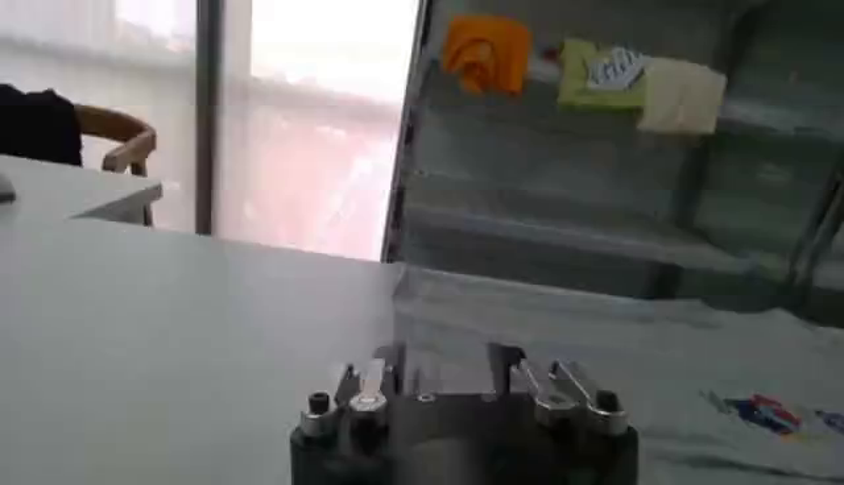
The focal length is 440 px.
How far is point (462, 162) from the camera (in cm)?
137.3
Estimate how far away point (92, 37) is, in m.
1.465
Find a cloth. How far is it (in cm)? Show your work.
Position in the image: (488, 42)
Edge pixels: (444, 50), (526, 59)
Apparent span = sqrt((526 - 444)^2 + (59 - 50)^2) = 82 px
Real span ≈ 17.8 cm
Depth = focal length * real span / apparent span = 440 * 17.8 / 82 = 95.5 cm
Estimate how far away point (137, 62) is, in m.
1.491
